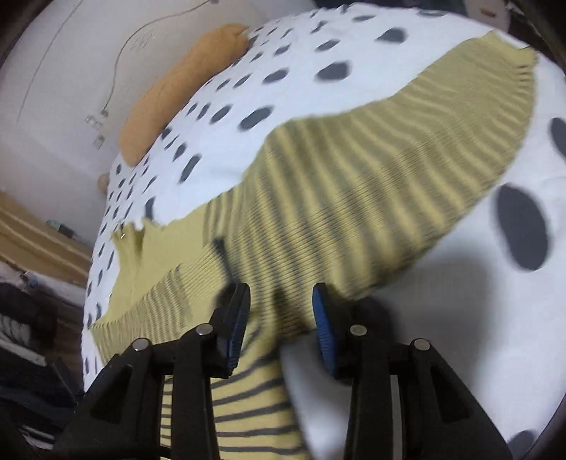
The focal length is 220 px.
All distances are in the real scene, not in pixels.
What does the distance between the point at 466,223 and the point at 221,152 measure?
0.332m

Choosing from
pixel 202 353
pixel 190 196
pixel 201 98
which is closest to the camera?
pixel 202 353

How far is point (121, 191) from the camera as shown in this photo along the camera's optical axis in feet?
2.831

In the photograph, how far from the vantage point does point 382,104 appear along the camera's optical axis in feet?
0.569

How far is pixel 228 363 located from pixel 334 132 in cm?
18.8

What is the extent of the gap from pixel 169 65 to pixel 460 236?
1.795 metres

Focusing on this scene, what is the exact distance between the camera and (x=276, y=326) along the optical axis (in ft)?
0.462

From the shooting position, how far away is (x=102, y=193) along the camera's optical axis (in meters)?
1.487

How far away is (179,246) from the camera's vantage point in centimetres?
26.4

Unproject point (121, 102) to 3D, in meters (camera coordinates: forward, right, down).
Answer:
(1.087, -1.224, -1.002)

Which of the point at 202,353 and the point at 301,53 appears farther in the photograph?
the point at 301,53

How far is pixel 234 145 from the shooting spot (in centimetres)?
30.8

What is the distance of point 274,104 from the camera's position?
30.7 cm

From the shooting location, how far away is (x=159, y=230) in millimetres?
318

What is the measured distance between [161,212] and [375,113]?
15.51 inches

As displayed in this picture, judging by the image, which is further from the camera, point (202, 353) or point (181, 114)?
point (181, 114)

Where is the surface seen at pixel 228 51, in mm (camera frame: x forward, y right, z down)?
(644, -221, -750)
